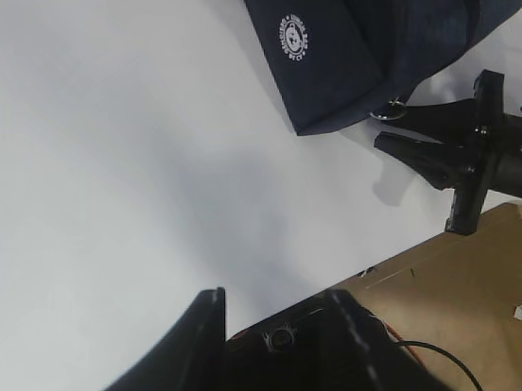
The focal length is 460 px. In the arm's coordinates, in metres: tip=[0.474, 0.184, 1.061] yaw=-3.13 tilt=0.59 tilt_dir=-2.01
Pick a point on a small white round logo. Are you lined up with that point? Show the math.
Small white round logo: pixel (292, 31)
Spot straight below the gripper: (174, 288)
Offset right in the image: about 0.079 m
Offset up in the image: about 0.207 m
Image right, in the arm's axes = (cos(yaw), sin(yaw)) = (cos(-3.13), sin(-3.13)) = (-1.000, -0.012)
Image up, in the arm's axes = (-sin(yaw), cos(yaw)) = (0.012, -1.000)
Move = offset right * image right + offset up * image up = 0.079 * (-1.000, -0.012) + 0.207 * (0.012, -1.000) = (-0.077, -0.208) m
Target = tip + move = (0.474, 0.184) + (-0.077, -0.208) = (0.397, -0.024) m
Length of the move = sqrt((-0.077)^2 + (-0.208)^2) = 0.222 m
Lined up (within 0.02 m)? 0.222 >= 0.02, so no
